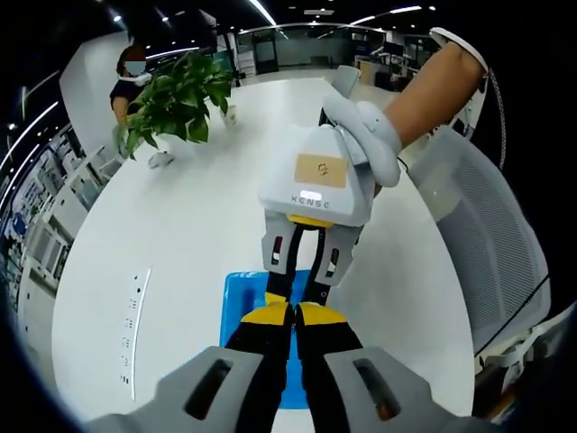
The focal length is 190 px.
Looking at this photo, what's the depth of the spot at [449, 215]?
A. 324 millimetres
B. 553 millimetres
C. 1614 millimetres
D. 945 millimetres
A.
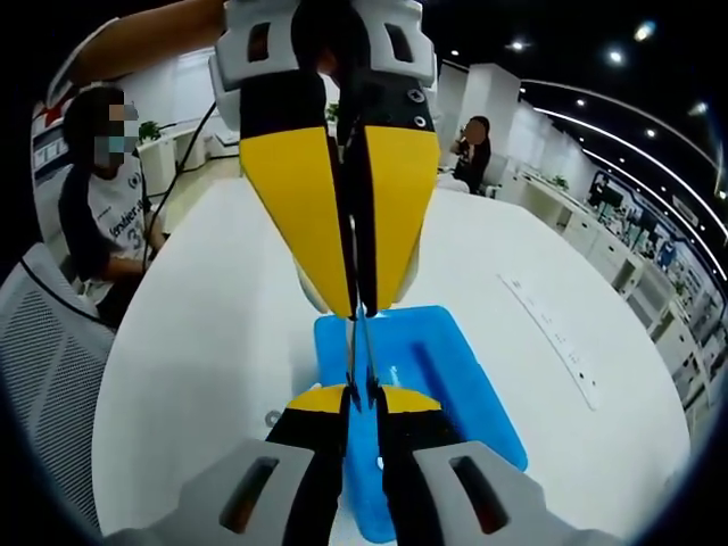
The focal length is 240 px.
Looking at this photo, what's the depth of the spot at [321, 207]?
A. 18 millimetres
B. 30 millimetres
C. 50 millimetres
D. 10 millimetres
C.
